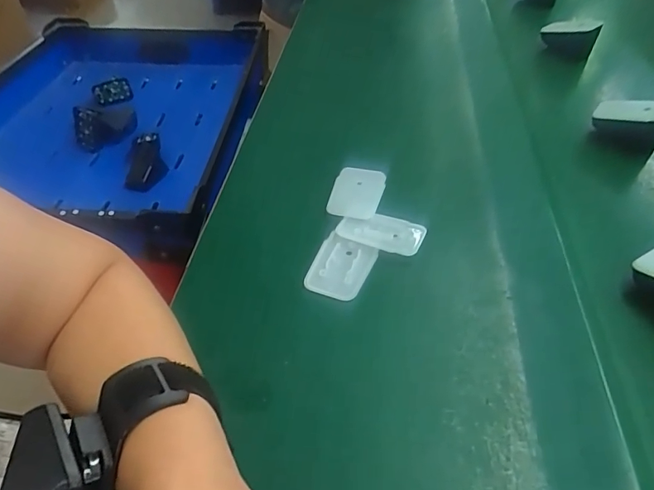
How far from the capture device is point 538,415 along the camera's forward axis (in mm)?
272

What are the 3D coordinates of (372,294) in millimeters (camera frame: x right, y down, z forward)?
(33, 36, 339)

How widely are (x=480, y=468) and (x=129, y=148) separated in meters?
0.70

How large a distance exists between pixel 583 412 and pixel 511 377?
42mm

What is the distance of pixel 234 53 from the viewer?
949mm

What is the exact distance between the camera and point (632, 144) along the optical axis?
1.480 ft

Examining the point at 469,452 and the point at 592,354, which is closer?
the point at 469,452

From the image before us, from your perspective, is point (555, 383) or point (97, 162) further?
point (97, 162)

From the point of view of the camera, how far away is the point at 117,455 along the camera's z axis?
0.663 feet

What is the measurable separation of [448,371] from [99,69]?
36.90 inches

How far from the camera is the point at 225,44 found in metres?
0.97

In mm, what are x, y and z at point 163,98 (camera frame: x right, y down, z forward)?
(-318, -284, 896)

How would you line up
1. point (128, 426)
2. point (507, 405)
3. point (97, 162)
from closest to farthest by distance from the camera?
point (128, 426), point (507, 405), point (97, 162)

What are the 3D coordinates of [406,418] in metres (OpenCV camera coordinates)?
(0.048, 0.105, 0.279)

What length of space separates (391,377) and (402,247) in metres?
0.11

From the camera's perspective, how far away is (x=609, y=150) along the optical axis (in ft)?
1.49

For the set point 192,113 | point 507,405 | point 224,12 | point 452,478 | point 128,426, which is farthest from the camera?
point 224,12

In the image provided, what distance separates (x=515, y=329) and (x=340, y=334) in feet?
0.39

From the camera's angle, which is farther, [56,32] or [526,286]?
[56,32]

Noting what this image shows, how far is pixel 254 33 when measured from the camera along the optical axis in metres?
0.89

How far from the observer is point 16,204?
0.810ft

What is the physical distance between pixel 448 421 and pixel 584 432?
75 millimetres

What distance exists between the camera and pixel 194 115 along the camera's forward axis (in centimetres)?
86.7
